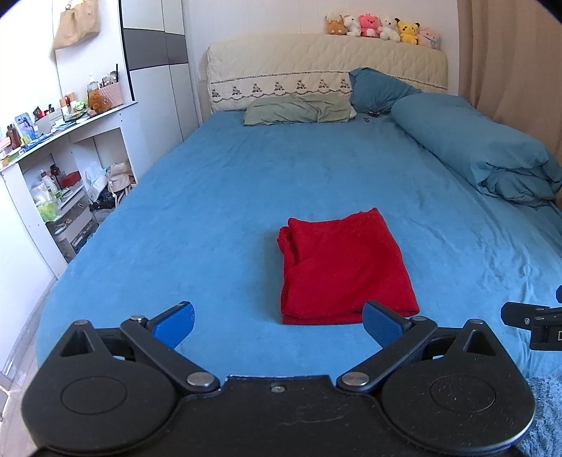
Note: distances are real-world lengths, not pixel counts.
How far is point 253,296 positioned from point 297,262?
9.8cm

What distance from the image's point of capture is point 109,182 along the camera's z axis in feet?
3.328

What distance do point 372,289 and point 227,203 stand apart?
1.431 feet

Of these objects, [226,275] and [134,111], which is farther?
[134,111]

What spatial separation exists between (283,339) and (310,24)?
1845mm

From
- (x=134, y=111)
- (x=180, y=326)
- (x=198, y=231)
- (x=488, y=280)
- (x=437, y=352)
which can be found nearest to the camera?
(x=437, y=352)

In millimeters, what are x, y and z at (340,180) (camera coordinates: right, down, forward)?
(180, -171, 729)

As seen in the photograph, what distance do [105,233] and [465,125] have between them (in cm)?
119.7

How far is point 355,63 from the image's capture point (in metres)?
1.341

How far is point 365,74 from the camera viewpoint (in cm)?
133.6

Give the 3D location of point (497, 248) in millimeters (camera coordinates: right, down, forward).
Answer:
(496, 24, 429)

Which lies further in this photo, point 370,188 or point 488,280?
point 370,188

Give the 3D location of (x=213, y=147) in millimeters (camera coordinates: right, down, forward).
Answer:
(-286, -394, 1042)

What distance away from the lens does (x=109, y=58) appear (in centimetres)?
74.5

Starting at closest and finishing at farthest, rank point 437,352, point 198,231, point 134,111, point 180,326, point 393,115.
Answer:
point 437,352
point 180,326
point 198,231
point 134,111
point 393,115

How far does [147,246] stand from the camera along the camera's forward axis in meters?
0.538

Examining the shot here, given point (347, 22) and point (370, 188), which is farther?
point (347, 22)

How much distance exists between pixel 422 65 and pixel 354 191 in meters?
1.430

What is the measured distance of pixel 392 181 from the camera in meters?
0.705

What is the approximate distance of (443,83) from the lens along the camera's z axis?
1.284m

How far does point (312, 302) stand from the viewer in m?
0.378

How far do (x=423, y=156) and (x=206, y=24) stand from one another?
169.7 cm

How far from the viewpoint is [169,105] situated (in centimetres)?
129.1
